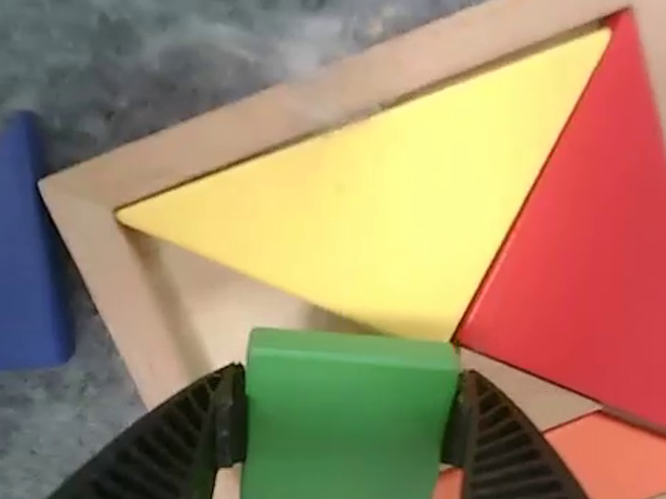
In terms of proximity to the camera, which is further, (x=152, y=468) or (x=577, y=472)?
(x=577, y=472)

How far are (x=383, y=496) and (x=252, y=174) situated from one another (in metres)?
0.07

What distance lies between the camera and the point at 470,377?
0.370 ft

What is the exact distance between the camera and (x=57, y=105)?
120mm

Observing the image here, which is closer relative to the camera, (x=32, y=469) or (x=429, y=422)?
(x=429, y=422)

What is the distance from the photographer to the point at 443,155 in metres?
0.12

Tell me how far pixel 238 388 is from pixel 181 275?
0.03 metres

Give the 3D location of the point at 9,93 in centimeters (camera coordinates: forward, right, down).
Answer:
(11.9, -6.0, -2.9)

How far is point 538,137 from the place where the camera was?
0.12 m

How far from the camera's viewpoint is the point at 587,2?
0.390 feet

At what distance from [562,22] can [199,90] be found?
0.219 feet

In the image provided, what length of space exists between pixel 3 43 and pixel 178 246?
0.05 m

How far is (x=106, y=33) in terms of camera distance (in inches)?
4.66

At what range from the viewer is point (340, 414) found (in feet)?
0.37

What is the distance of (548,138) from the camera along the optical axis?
12.2 centimetres

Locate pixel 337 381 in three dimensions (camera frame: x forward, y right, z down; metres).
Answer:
(0.110, 0.001, 0.023)

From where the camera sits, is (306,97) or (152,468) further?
(306,97)

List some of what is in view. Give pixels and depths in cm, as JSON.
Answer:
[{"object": "square wooden tray", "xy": [339, 100], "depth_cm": 11.7}, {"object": "green square", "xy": [346, 435], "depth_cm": 11.4}, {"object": "red triangle", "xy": [595, 243], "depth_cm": 12.7}, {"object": "yellow triangle", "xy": [396, 216], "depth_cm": 12.1}]
